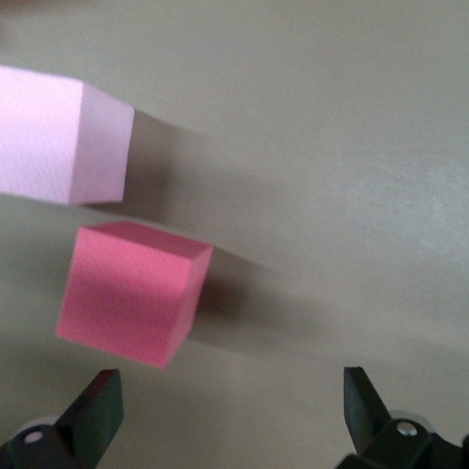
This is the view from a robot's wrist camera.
Please state whether the loose red block located at <133, 292> is down or up from the pink block located at <42, 131> in the image frame.

down

in this photo, which way does the pink block located at <42, 131> have to slide to end up at the loose red block located at <133, 292>: right or left?

right

Moving the gripper 0.01 m ahead, are its fingertips carried past the pink block located at <42, 131>? Return a boolean.

False

